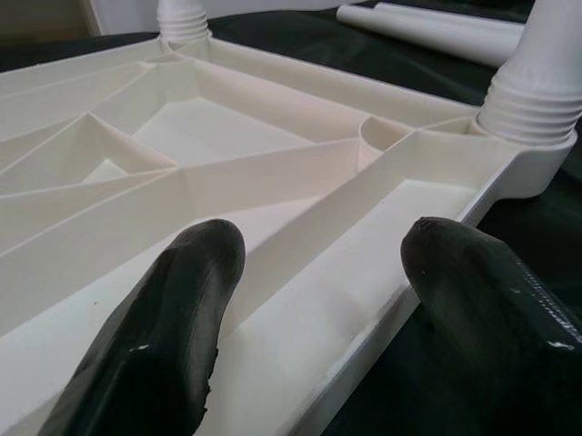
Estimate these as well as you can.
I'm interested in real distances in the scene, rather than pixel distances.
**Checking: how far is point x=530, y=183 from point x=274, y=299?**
6.3 in

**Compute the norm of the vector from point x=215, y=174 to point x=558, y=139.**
7.0 in

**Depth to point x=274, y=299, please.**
6.0 in

